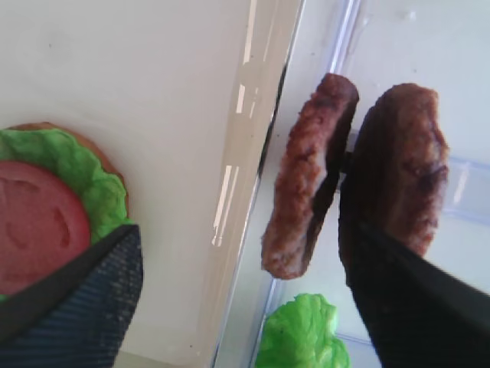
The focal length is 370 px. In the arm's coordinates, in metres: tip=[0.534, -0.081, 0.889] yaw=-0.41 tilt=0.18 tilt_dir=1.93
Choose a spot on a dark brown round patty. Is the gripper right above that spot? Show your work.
Dark brown round patty: pixel (393, 187)
Where the gripper would land: (266, 172)
Offset right in the picture ~ 0.048 m
Offset up in the picture ~ 0.019 m, ignoring height (the point only appears below the landing spot because of the viewpoint)
Picture right, in the arm's axes = (cos(yaw), sin(yaw)) = (cos(-0.41), sin(-0.41)) = (0.917, -0.399)
Picture up, in the arm's axes = (-sin(yaw), cos(yaw)) = (0.399, 0.917)
Move = offset right * picture right + offset up * picture up = 0.048 * (0.917, -0.399) + 0.019 * (0.399, 0.917) = (0.052, -0.002) m
Goal = tip + move = (0.534, -0.081) + (0.052, -0.002) = (0.586, -0.083) m
Length of the move = sqrt(0.052**2 + (-0.002)**2) = 0.052 m
Lined up (within 0.02 m)? 0.052 >= 0.02, so no
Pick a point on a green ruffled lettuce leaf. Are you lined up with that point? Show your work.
Green ruffled lettuce leaf: pixel (298, 337)
Where the gripper would land: (266, 172)
Offset right in the picture ~ 0.023 m
Offset up in the picture ~ -0.096 m
Picture right, in the arm's axes = (cos(yaw), sin(yaw)) = (cos(-0.41), sin(-0.41)) = (0.917, -0.399)
Picture up, in the arm's axes = (-sin(yaw), cos(yaw)) = (0.399, 0.917)
Move = offset right * picture right + offset up * picture up = 0.023 * (0.917, -0.399) + (-0.096) * (0.399, 0.917) = (-0.017, -0.097) m
Goal = tip + move = (0.534, -0.081) + (-0.017, -0.097) = (0.517, -0.178) m
Length of the move = sqrt((-0.017)**2 + (-0.097)**2) = 0.098 m
Lined up (within 0.02 m)? 0.098 >= 0.02, so no
